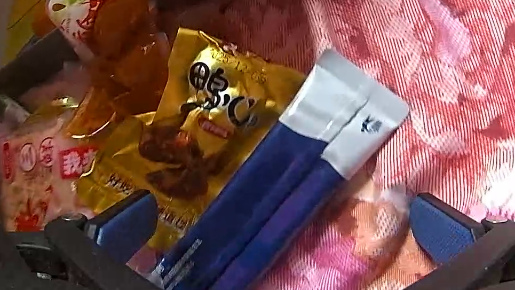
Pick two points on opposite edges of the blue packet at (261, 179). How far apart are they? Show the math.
Physical span ≈ 2.2 cm
Edge pixels: (242, 164), (284, 197)
Apparent span = √((284 - 242)² + (197 - 164)²) = 53 px
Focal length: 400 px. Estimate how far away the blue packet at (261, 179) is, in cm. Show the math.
Depth = focal length × physical span / apparent span = 400 × 2.2 / 53 = 16.6 cm
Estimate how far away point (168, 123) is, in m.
0.162
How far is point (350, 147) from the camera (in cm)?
15.5
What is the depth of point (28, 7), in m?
0.304
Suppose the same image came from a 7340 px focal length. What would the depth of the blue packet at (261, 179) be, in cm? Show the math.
Depth = focal length × physical span / apparent span = 7340 × 2.2 / 53 = 304.7 cm
